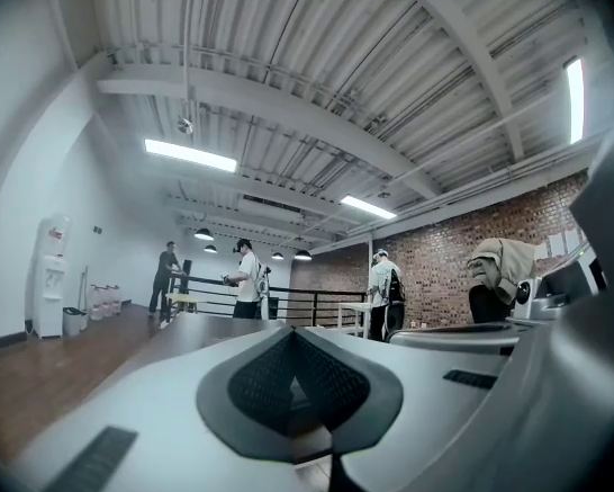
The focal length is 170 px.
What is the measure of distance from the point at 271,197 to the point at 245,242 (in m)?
1.443

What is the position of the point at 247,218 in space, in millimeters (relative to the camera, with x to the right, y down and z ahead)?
(-1774, -814, 4860)

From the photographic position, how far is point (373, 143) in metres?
1.961

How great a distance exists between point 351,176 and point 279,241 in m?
3.691

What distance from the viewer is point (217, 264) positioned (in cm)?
535.6

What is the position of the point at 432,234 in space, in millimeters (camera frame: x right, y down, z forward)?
(2686, -220, 3218)

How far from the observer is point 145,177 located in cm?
243.8

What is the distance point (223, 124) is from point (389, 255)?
436.4 cm

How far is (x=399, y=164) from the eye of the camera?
85.83 inches

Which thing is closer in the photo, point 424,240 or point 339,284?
point 424,240

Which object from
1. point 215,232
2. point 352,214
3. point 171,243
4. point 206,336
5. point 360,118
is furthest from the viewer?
point 215,232

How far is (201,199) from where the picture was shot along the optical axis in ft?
13.500

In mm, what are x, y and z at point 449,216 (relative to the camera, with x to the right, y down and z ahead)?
(2911, -566, 2916)

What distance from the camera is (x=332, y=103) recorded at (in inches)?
62.34

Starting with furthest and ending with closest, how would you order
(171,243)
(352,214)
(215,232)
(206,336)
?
(215,232), (352,214), (171,243), (206,336)

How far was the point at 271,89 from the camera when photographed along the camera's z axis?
1353 mm

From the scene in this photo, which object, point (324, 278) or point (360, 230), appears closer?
point (360, 230)

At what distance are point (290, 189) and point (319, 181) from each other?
26.92 inches

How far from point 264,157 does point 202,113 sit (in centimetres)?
117.1

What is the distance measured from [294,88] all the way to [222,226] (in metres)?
5.006

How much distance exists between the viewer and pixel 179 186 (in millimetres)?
3372

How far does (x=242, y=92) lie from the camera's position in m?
1.191

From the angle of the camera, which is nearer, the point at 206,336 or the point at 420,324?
the point at 206,336
